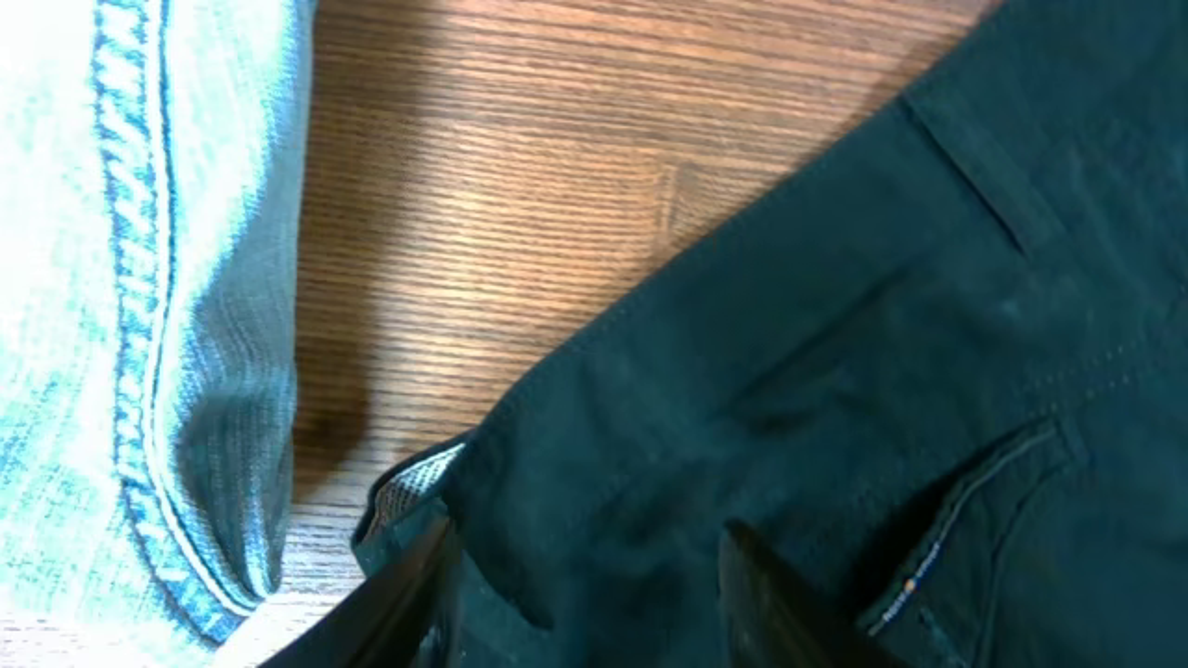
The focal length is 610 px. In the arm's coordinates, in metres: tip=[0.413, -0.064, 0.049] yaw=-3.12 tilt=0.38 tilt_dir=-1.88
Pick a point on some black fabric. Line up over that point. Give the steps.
Black fabric: at (884, 383)
Going straight down, the gripper lands at: (562, 449)
Gap right in the image ≈ 0.085 m
Gap up in the image ≈ 0.015 m
Image right, in the arm's axes = (cos(yaw), sin(yaw)) = (cos(-3.12), sin(-3.12)) = (-1.000, -0.022)
Image up, in the arm's axes = (-sin(yaw), cos(yaw)) = (0.022, -1.000)
Move = gap right · image right + gap up · image up = 0.085 · (-1.000, -0.022) + 0.015 · (0.022, -1.000) = (-0.085, -0.017) m
Goal = tip + move = (0.413, -0.064) + (-0.085, -0.017) = (0.328, -0.081) m
Length of the move = √((-0.085)² + (-0.017)²) = 0.087 m
Lined up before the move (within 0.02 m)? 0.087 ≥ 0.02, so no
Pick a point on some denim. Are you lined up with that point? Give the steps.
Denim: at (154, 86)
Going straight down, the gripper lands at: (562, 449)
Gap right in the image ≈ -0.069 m
Gap up in the image ≈ 0.074 m
Image right, in the arm's axes = (cos(yaw), sin(yaw)) = (cos(-3.12), sin(-3.12)) = (-1.000, -0.022)
Image up, in the arm's axes = (-sin(yaw), cos(yaw)) = (0.022, -1.000)
Move = gap right · image right + gap up · image up = -0.069 · (-1.000, -0.022) + 0.074 · (0.022, -1.000) = (0.071, -0.072) m
Goal = tip + move = (0.413, -0.064) + (0.071, -0.072) = (0.484, -0.136) m
Length of the move = √(0.071² + (-0.072)²) = 0.101 m
Lined up (within 0.02 m)? 0.101 ≥ 0.02, so no
